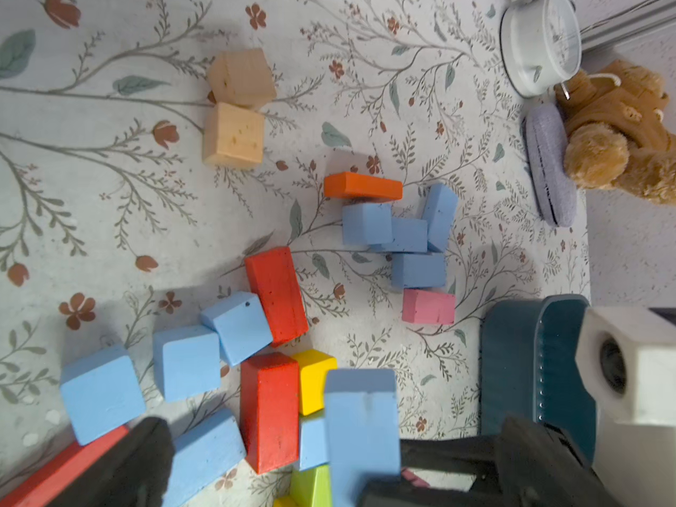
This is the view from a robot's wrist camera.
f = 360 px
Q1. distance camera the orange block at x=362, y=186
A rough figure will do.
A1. 28 centimetres

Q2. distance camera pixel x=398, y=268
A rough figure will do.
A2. 33 centimetres

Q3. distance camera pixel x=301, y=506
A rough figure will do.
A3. 26 centimetres

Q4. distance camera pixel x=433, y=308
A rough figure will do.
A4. 35 centimetres

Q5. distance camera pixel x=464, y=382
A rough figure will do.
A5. 40 centimetres

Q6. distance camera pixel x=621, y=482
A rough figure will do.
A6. 12 centimetres

